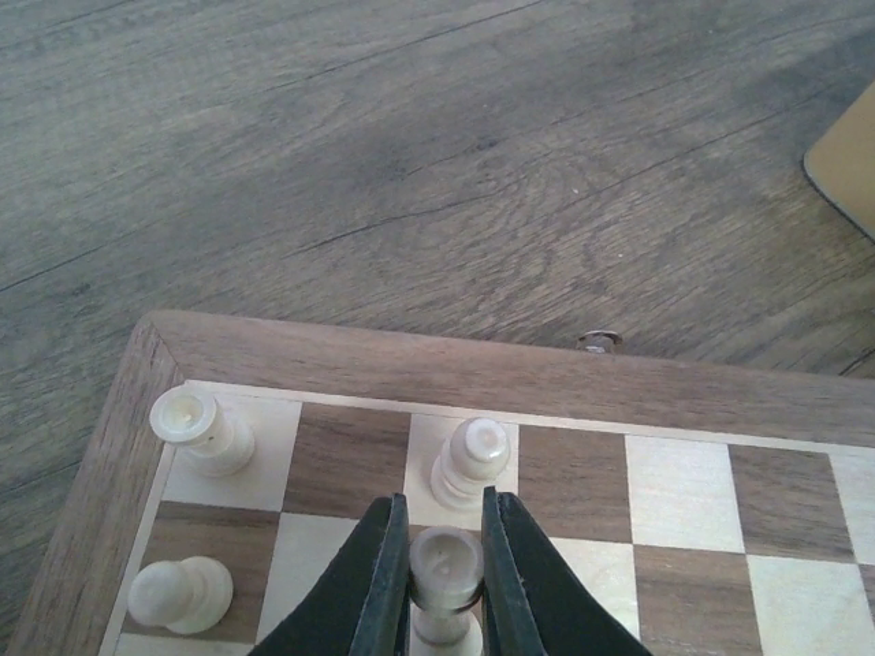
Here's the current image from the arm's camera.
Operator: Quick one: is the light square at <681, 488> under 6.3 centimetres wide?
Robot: yes
